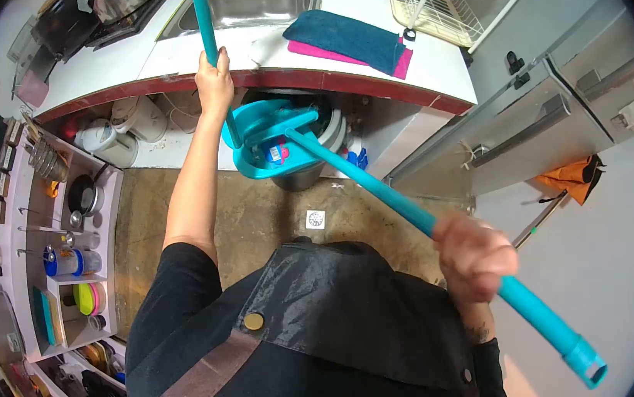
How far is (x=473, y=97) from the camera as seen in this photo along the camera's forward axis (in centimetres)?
46.8

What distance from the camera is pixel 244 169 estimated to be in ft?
1.848

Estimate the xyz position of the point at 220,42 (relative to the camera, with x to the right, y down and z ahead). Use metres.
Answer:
(-0.230, -0.376, 0.448)

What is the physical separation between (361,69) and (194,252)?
46.6 centimetres

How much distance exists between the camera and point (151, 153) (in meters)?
1.207

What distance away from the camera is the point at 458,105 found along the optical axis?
0.501 meters

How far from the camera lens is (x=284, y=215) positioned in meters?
1.275

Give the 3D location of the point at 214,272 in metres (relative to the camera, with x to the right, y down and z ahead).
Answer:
(-0.124, 0.090, 0.262)

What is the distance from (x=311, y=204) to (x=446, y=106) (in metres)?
0.905

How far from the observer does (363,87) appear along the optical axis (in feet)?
1.629

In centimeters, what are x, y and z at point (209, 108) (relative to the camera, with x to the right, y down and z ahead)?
(-16.1, -13.6, 31.5)

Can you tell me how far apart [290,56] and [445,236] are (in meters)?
0.463

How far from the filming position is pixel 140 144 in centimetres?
120.8

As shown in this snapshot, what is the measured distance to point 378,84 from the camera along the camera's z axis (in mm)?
481

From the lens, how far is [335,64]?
45.1 centimetres
